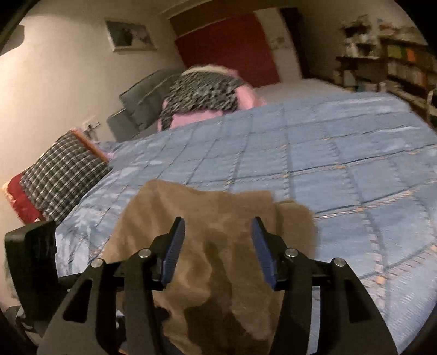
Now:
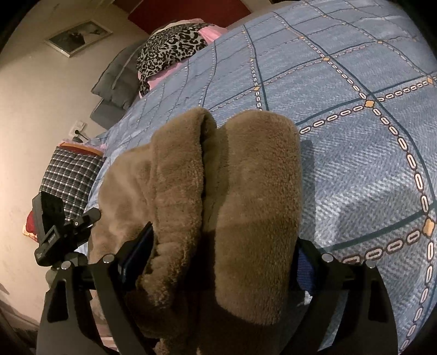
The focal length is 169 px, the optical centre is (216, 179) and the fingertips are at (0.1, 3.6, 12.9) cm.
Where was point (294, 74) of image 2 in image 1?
[316, 174]
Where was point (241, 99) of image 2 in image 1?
[271, 181]
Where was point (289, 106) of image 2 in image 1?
[308, 199]
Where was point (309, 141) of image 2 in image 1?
[318, 227]
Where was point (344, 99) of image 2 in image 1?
[344, 203]
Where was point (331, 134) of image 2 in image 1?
[331, 225]
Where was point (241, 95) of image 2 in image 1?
[271, 177]
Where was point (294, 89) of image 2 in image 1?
[314, 187]
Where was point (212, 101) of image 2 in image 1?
[244, 171]
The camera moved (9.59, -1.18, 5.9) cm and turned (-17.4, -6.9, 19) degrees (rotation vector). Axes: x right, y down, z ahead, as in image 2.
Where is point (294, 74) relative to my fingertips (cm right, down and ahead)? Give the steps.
Match in image 1: (316, 174)
Lens distortion: noticeable, but triangulation still works here
Corrected for the turn = (316, 174) rotated by (17.4, 6.9, -19) degrees = (339, 75)
Parallax in x = 339 - 294 = 45 px
Pixels from centre = 339 - 216 = 123 px
Depth = (focal length × move right - pixels from centre × move ahead) / parallax = (169 × 9.59 - 123 × 5.9) / 45 = (1620.71 - 725.7) / 45 = 895.01 / 45 = 19.9 cm
Right of the camera ≈ 11.8 cm
Down from the camera ≈ -15.8 cm
From the fingertips = (right, down, depth) - fingertips = (11.8, -15.8, 19.9) - (0.1, 3.6, 12.9) = (11.7, -19.4, 7.0) cm
Is that point where the fingertips would close? no
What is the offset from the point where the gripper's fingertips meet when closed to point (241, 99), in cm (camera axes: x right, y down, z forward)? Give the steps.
Match in image 1: (271, 181)
Lens distortion: small
Corrected for the turn = (271, 181) rotated by (17.4, 6.9, -19) degrees = (287, 104)
Parallax in x = 287 - 241 = 46 px
Pixels from centre = 287 - 216 = 71 px
Depth = (focal length × move right - pixels from centre × move ahead) / parallax = (169 × 9.59 - 71 × 5.9) / 46 = (1620.71 - 418.9) / 46 = 1201.81 / 46 = 26.1 cm
Right of the camera ≈ 4.2 cm
Down from the camera ≈ -13.6 cm
From the fingertips = (right, down, depth) - fingertips = (4.2, -13.6, 26.1) - (0.1, 3.6, 12.9) = (4.1, -17.2, 13.2) cm
Is that point where the fingertips would close? no
